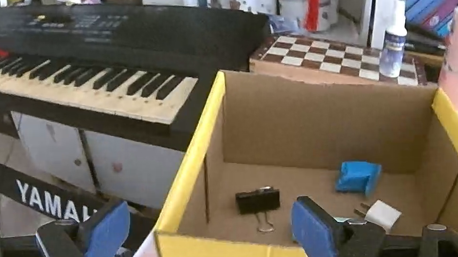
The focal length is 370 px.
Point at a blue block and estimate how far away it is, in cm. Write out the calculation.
Location: (356, 176)
Edges: (355, 193), (361, 160)
Span in pixels = √((361 − 355)² + (193 − 160)²) = 34 px
Physical span ≈ 3.5 cm
Depth = focal length × physical span ÷ span in pixels = 370 × 3.5 ÷ 34 = 38.1 cm
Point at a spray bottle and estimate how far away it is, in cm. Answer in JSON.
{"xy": [393, 45], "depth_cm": 47.7}
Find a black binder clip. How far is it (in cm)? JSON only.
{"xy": [257, 201], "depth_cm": 34.8}
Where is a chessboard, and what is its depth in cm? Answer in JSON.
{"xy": [337, 59], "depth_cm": 55.8}
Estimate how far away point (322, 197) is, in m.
0.36
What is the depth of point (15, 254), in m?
0.08
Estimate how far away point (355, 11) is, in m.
0.81
